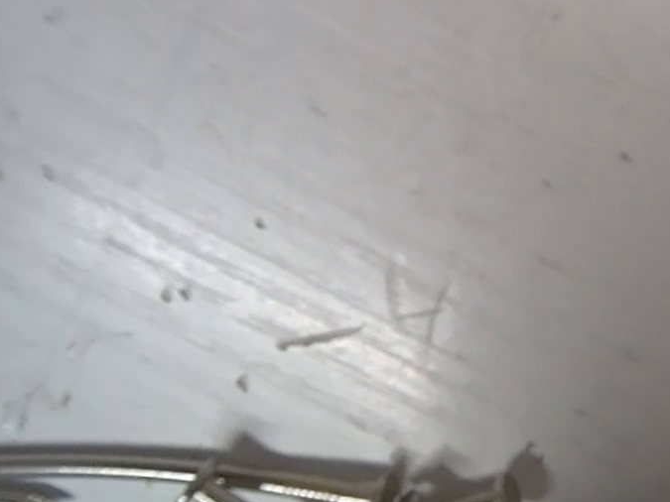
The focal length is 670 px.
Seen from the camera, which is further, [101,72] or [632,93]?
[101,72]

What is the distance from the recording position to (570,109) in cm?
7.5

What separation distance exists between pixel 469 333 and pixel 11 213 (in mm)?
58

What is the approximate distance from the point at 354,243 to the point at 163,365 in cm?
3.2

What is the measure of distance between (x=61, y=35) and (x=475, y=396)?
6.2 cm

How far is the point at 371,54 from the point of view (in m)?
0.082

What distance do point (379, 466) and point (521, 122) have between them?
49 millimetres

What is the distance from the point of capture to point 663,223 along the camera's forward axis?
74 mm

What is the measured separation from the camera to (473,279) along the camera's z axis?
0.276 feet

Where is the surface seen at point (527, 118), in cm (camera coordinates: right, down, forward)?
(2.2, -1.5, 7.7)

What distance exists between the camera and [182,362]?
0.102 meters

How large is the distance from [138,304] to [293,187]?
27 millimetres

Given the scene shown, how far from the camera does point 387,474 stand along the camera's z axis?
9.6 centimetres

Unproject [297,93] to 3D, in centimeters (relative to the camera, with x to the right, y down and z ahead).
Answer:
(-0.3, -1.7, 8.6)

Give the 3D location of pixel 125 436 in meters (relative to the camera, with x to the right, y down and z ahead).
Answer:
(-0.027, 0.024, 0.108)

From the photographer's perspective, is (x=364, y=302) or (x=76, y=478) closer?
(x=364, y=302)

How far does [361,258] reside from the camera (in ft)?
0.291

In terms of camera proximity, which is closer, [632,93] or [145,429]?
[632,93]

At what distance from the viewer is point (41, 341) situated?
0.108m

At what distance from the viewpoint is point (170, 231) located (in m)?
0.097

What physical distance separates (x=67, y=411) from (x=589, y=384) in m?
0.072
